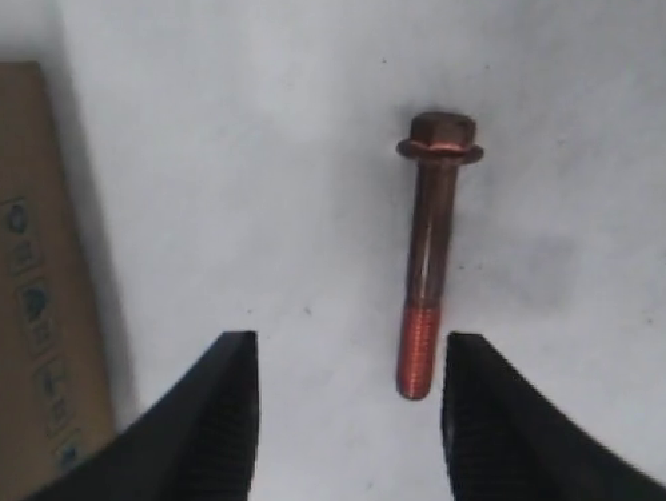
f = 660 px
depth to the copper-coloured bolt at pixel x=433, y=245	16.8 centimeters.
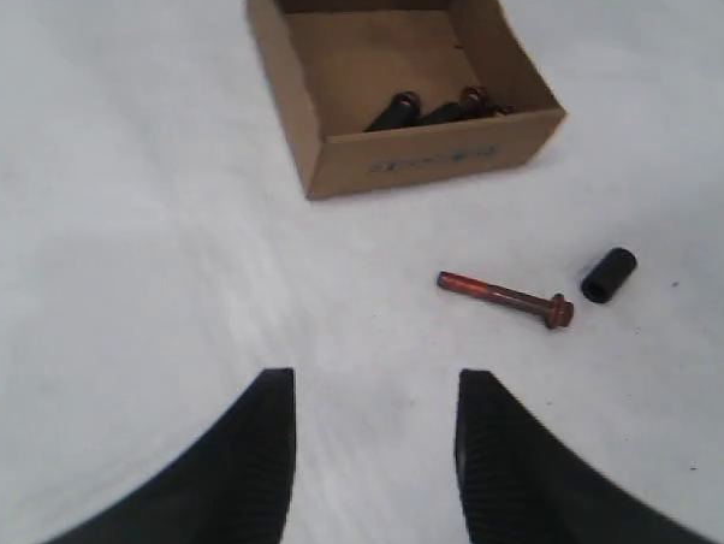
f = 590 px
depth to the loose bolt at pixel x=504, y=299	31.5 centimeters.
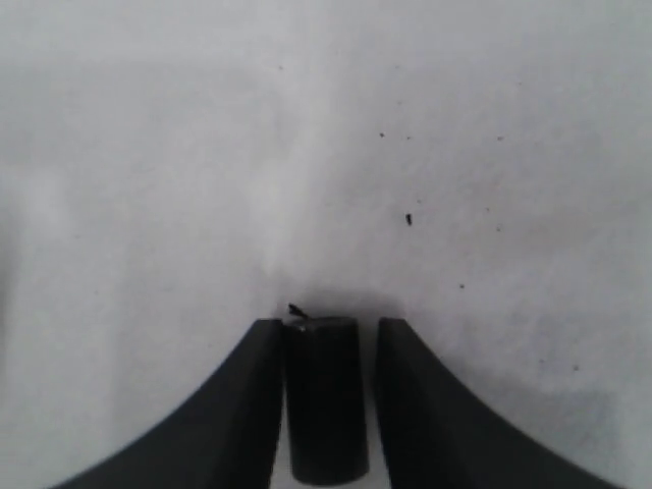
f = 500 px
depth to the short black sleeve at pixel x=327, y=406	10.6 centimeters.
